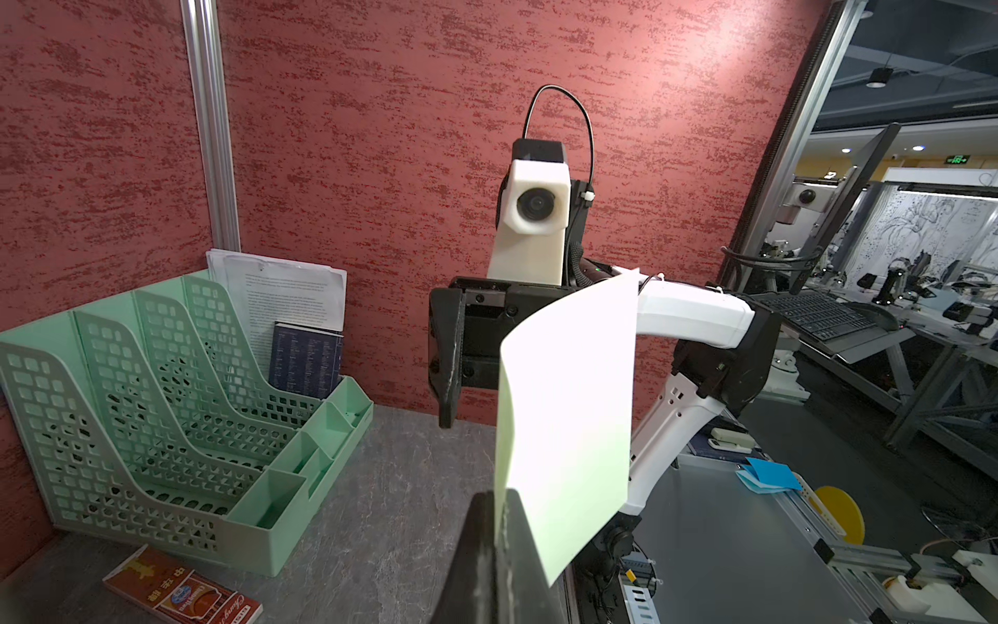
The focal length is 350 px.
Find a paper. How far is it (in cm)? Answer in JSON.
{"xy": [563, 432], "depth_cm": 12.2}
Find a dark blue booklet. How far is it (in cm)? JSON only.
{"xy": [306, 349], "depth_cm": 69.3}
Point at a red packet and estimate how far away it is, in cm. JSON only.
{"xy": [150, 579], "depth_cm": 44.0}
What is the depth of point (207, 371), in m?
0.59
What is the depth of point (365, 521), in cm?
57.2
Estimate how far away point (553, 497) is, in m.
0.12
